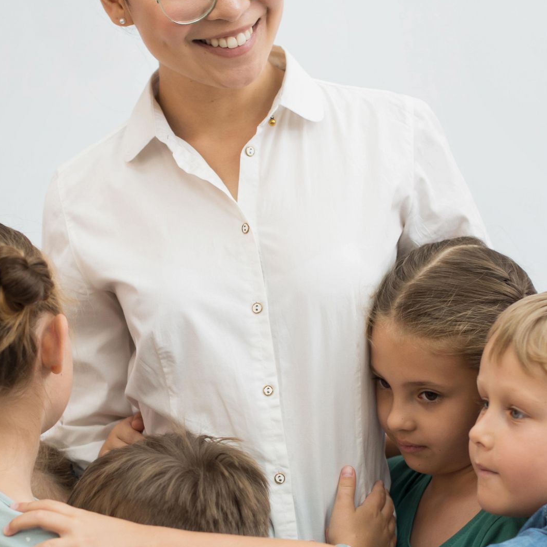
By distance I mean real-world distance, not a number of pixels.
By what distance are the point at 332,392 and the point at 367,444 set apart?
3.8 inches

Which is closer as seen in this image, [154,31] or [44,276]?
[44,276]

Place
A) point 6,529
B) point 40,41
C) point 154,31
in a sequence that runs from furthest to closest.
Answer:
1. point 40,41
2. point 154,31
3. point 6,529

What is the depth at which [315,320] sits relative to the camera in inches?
51.5

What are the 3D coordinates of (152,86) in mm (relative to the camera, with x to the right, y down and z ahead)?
(-172, -265, 1461)

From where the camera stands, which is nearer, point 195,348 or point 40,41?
point 195,348

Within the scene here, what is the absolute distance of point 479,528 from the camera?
1259mm

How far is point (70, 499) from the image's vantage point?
1.23 meters

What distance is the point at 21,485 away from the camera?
110 centimetres

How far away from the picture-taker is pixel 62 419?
1478 millimetres

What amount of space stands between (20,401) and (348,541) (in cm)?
45

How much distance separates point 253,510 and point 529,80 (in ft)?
4.35

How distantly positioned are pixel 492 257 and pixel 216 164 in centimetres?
39

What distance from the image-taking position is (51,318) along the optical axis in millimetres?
1134

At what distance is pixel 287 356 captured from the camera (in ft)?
4.33

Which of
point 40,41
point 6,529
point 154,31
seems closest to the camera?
point 6,529

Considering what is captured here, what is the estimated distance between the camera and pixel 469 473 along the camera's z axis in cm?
134

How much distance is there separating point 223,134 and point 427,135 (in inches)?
11.1

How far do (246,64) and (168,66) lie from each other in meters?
0.12

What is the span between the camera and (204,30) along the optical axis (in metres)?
1.29

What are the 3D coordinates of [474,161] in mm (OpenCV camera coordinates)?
(433, -240, 2211)

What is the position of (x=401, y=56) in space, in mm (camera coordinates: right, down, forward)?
(274, -463, 2214)
